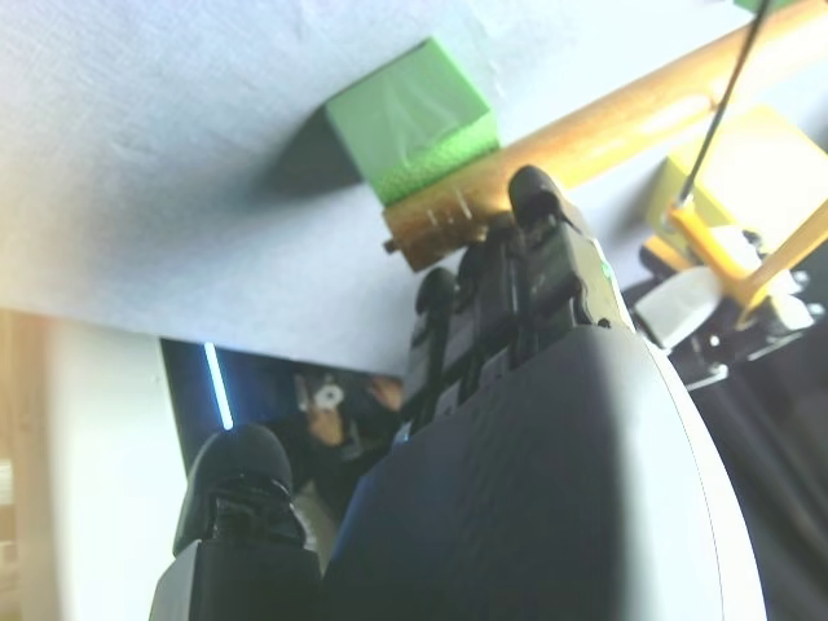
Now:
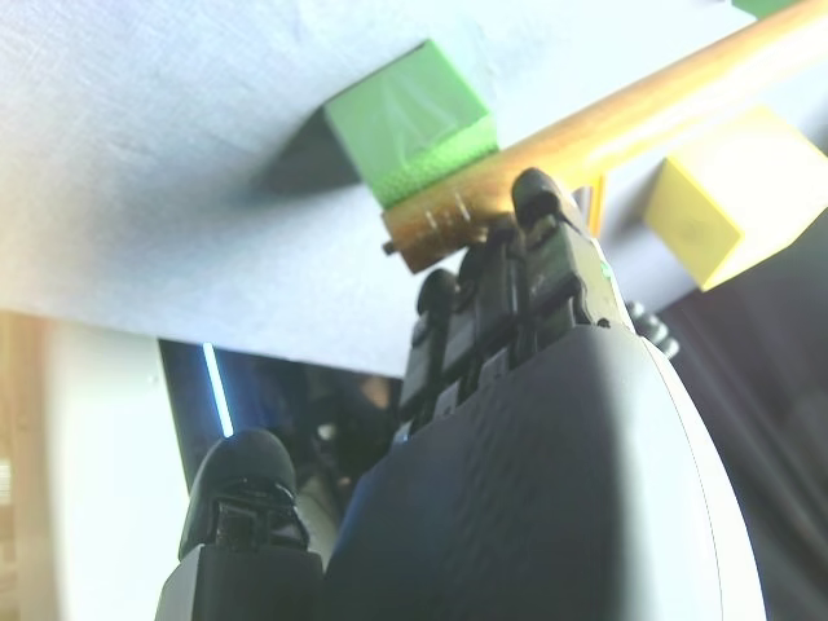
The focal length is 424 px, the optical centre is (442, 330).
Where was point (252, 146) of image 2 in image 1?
[255, 145]
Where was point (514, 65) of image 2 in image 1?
[515, 63]
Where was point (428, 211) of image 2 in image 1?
[429, 209]
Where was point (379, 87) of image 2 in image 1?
[381, 85]
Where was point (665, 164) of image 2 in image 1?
[667, 163]
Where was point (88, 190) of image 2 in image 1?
[90, 189]
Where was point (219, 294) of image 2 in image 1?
[220, 293]
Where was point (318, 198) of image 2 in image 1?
[320, 197]
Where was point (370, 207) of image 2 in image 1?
[372, 206]
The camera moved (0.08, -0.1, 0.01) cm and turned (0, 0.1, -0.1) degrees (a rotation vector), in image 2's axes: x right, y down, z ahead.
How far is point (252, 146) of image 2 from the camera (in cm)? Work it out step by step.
Match in image 1: (255, 145)
Lens distortion: small
With the camera's turn undone = (255, 145) rotated by (0, -0.1, 0.1) degrees = (254, 145)
Parallax in x = 254 - 252 = 2 px, too small to triangulate
Depth by eye ≈ 22.8 cm
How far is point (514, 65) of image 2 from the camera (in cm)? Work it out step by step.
Match in image 1: (515, 63)
Lens distortion: small
With the camera's turn undone = (515, 63) rotated by (0, -0.1, 0.1) degrees = (515, 63)
Parallax in y = 63 - 65 = -2 px, too small to triangulate
Depth by eye ≈ 26.3 cm
